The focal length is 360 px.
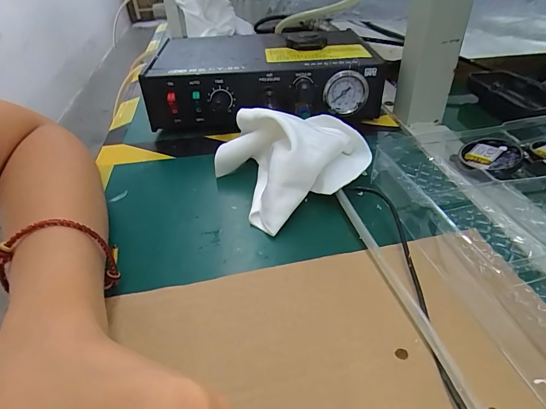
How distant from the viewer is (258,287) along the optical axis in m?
0.214

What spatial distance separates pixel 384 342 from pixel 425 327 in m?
0.022

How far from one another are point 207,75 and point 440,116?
234mm

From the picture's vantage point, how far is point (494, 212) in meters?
0.255

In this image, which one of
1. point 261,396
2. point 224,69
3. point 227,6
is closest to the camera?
point 261,396

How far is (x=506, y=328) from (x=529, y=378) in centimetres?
2.6

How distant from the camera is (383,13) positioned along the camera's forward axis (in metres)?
0.444

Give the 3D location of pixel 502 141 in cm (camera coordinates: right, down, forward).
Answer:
(19.4, -5.3, 30.4)

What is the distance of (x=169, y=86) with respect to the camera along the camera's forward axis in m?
0.345

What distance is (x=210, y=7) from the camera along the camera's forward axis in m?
0.586

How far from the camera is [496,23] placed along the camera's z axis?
43.3cm

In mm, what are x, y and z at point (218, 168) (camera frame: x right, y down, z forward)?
(-46, -31, 309)

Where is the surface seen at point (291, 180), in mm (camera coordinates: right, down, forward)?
(12, -17, 250)

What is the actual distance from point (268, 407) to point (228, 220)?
0.138 m

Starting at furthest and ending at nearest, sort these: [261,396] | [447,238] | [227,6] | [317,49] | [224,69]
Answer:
[227,6] > [317,49] > [224,69] > [447,238] > [261,396]

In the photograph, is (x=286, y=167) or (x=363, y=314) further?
(x=286, y=167)

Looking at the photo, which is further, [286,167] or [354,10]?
[354,10]

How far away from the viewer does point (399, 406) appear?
0.159m

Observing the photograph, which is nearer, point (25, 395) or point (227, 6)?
point (25, 395)

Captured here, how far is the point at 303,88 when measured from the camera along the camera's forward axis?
1.093 ft

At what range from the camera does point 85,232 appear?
0.194 meters

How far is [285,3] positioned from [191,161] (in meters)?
0.287
